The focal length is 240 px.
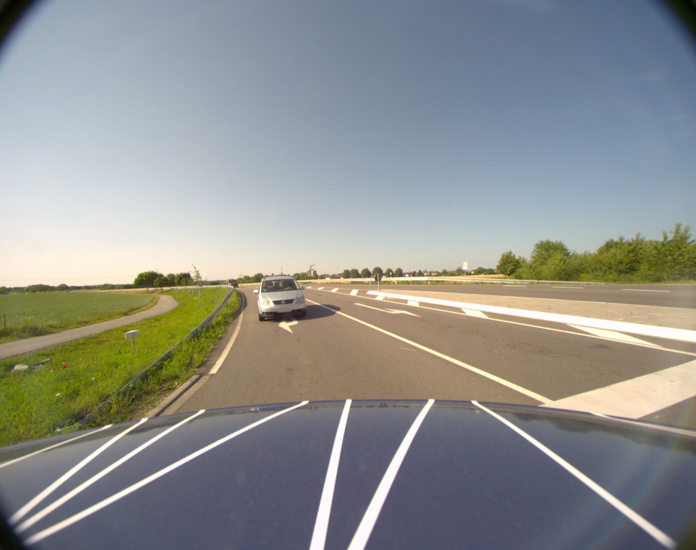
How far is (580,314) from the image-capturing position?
7.03 meters

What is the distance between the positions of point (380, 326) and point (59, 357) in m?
10.6

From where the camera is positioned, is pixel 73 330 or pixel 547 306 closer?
pixel 547 306

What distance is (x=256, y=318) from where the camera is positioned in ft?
34.9

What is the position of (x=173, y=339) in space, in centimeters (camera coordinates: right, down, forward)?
(-457, 161, 635)

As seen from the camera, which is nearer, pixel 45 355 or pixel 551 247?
pixel 45 355

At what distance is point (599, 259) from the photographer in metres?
28.4

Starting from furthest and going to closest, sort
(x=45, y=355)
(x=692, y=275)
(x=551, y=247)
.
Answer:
(x=551, y=247)
(x=692, y=275)
(x=45, y=355)

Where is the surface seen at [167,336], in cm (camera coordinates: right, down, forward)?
(-566, 182, 763)

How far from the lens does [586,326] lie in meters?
5.89

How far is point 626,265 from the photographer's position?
27034mm

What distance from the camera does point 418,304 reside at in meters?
11.7

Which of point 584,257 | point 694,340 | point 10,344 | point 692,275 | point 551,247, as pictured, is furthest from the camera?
point 551,247

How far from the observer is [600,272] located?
27.6 m

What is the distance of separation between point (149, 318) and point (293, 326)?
61.0ft

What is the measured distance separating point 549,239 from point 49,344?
78.2 m

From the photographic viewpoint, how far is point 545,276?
92.0 feet

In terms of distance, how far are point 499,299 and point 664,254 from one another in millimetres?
26967

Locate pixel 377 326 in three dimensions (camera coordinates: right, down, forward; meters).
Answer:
(0.88, 1.52, 7.64)

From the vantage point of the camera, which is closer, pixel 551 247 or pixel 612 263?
pixel 612 263

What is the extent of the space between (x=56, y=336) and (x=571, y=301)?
25.2 metres

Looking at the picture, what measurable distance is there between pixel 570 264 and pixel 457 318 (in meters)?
32.0

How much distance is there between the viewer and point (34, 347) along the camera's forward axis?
983cm
